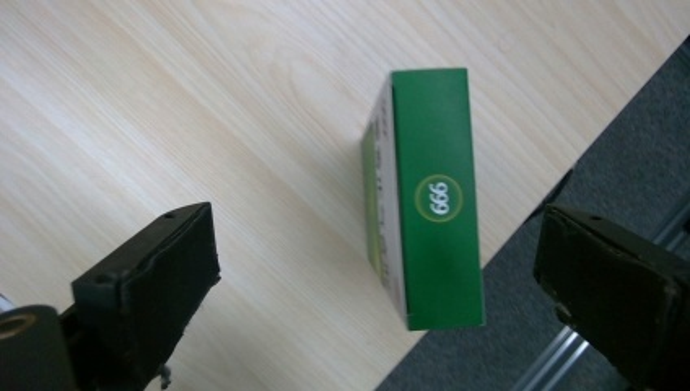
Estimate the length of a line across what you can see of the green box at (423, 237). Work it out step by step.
True size ≈ 8.9 cm
Edges: (411, 70), (430, 328)
Size in the image = √((430 − 411)² + (328 − 70)²) = 259 px
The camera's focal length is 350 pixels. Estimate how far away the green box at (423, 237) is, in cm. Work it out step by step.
Depth = focal length × true size / size in the image = 350 × 8.9 / 259 = 12.0 cm
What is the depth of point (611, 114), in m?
0.28
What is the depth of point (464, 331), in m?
0.94
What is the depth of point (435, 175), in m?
0.12
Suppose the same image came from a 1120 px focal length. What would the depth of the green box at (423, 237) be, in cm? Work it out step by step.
Depth = focal length × true size / size in the image = 1120 × 8.9 / 259 = 38.5 cm
